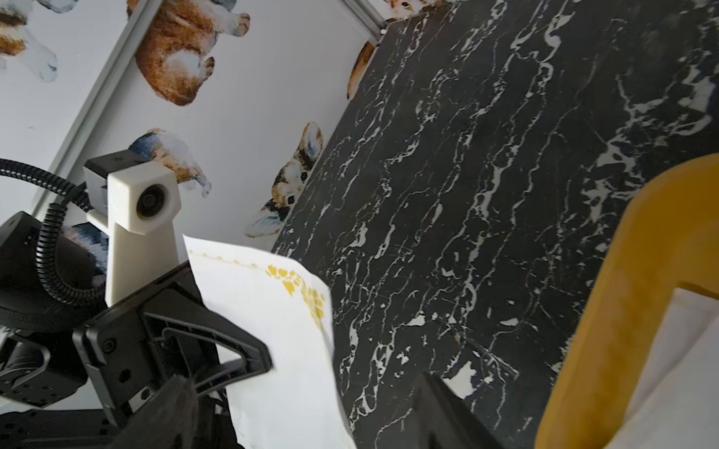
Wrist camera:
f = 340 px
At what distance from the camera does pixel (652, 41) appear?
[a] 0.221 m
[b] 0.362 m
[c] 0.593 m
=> b
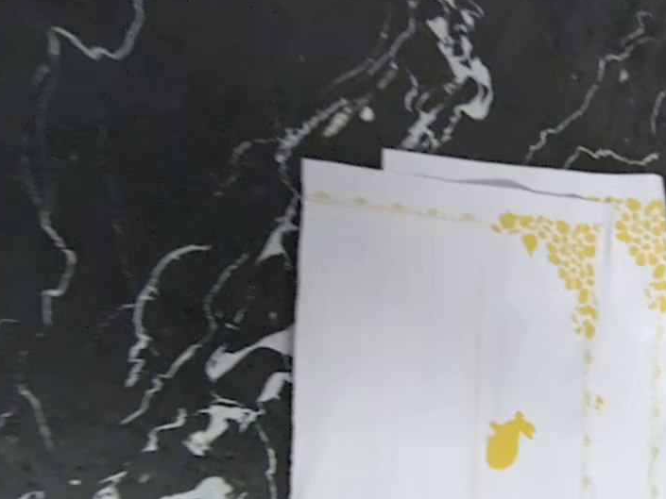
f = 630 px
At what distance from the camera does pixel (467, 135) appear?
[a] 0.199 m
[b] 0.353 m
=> a
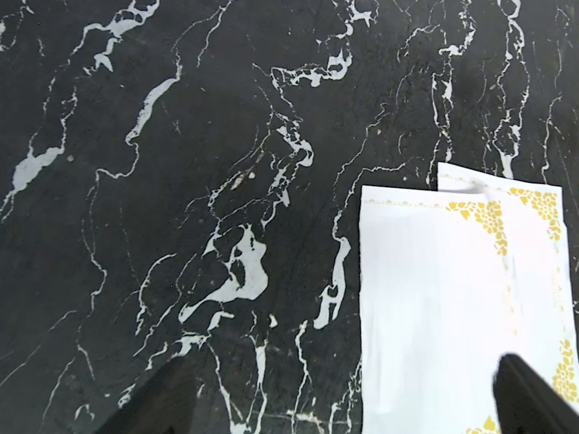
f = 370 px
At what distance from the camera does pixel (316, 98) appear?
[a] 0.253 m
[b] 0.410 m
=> a
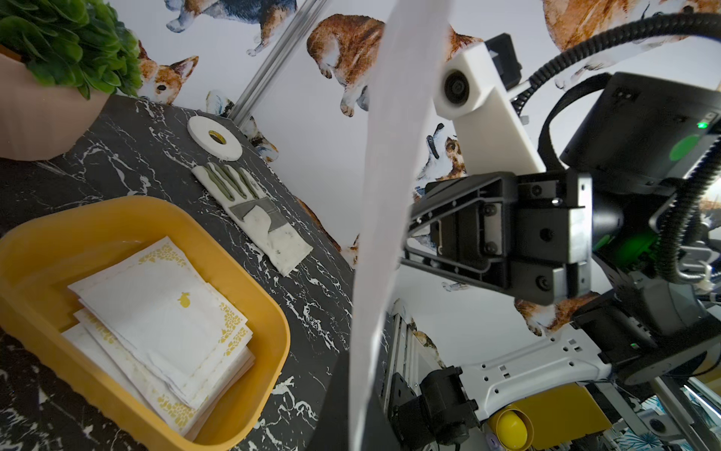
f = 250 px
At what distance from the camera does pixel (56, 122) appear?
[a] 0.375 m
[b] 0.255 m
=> b
